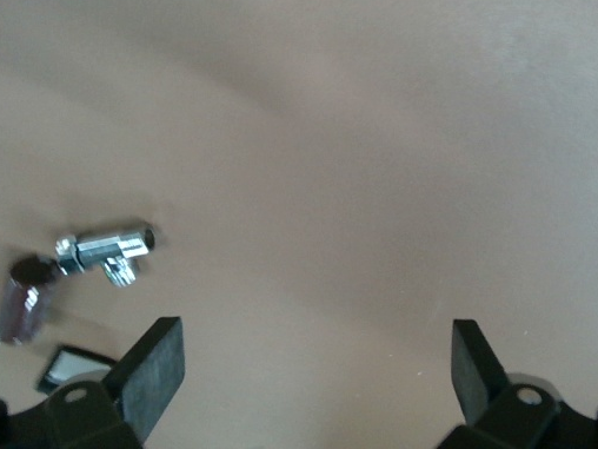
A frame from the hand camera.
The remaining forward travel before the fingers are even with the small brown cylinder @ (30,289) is 129mm.
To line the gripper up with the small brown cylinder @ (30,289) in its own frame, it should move 197mm to the left and 26mm down.
